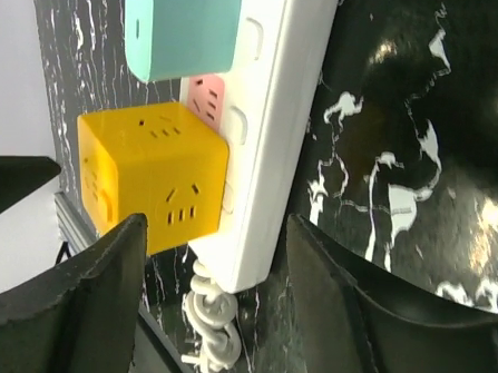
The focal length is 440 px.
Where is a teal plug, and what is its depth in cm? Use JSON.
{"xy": [183, 25], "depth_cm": 17.7}
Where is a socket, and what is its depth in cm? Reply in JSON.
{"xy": [289, 60], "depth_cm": 17.8}
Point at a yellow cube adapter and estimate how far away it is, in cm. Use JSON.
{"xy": [152, 174], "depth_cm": 20.0}
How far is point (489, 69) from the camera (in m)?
0.136
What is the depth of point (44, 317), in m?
0.065
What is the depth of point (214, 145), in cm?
21.3
